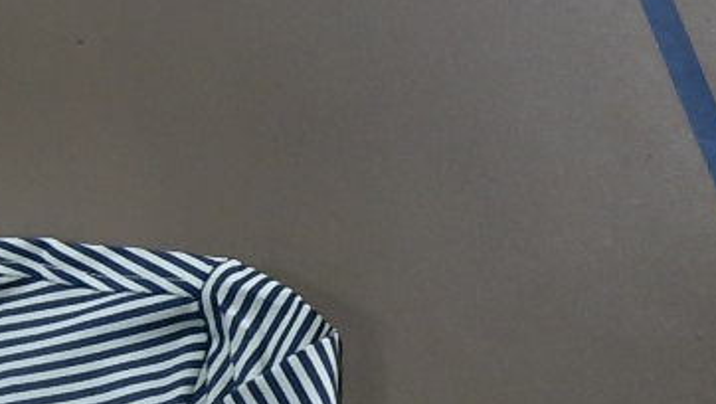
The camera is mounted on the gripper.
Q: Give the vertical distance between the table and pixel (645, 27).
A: 0.0 centimetres
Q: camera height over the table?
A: 29.0 centimetres
